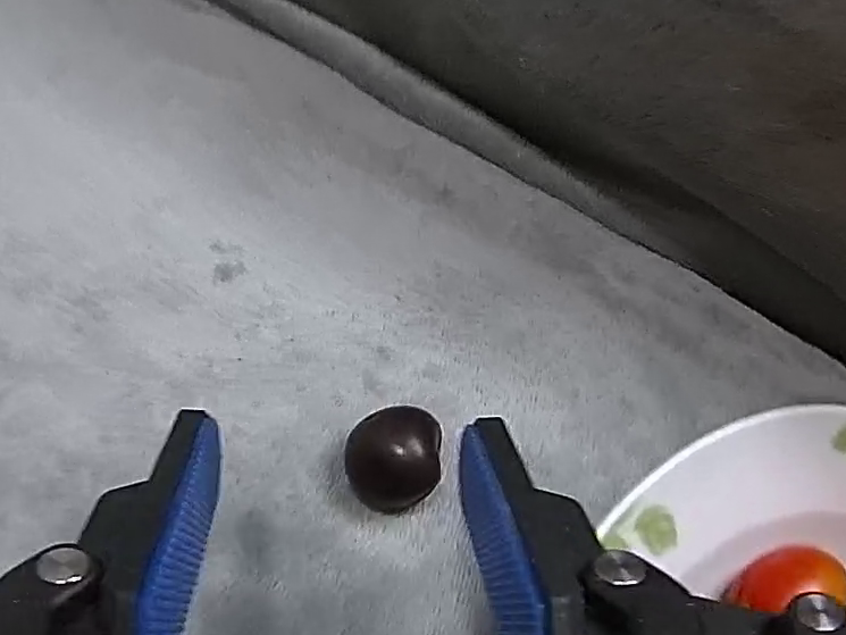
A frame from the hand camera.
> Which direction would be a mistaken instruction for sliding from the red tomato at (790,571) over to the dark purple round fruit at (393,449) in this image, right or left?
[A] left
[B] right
[B]
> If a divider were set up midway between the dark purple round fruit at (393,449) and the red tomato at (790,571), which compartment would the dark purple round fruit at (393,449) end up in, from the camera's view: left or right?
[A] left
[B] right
[A]
